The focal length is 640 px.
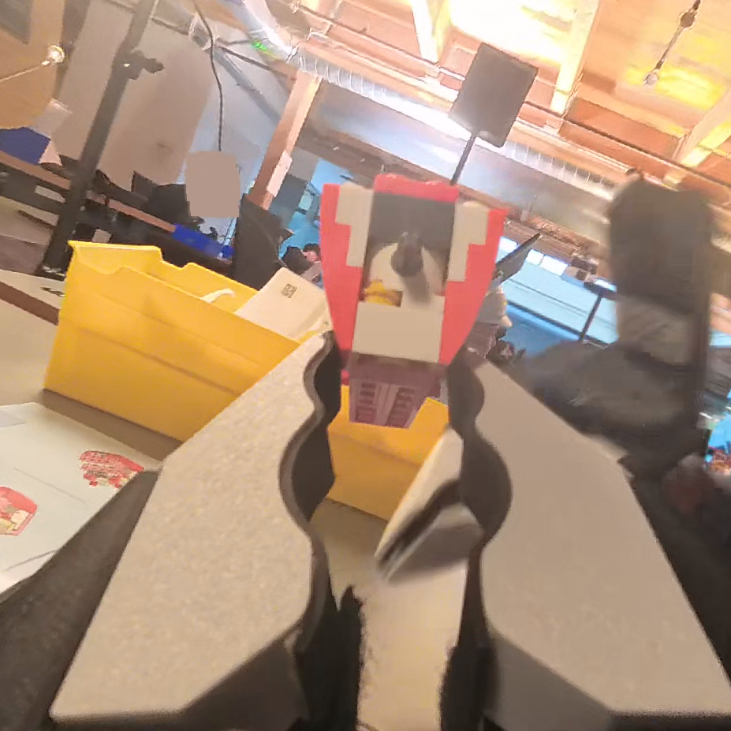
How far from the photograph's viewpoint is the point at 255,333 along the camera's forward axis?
1.435 feet

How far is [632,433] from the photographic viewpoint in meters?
0.254

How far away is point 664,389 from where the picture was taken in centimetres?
27.0

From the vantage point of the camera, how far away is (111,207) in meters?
2.689

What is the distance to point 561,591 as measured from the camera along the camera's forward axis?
0.073 m

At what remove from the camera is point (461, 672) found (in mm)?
279

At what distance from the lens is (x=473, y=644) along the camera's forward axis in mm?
307

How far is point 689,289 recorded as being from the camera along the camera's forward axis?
250 millimetres

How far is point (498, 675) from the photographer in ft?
0.225
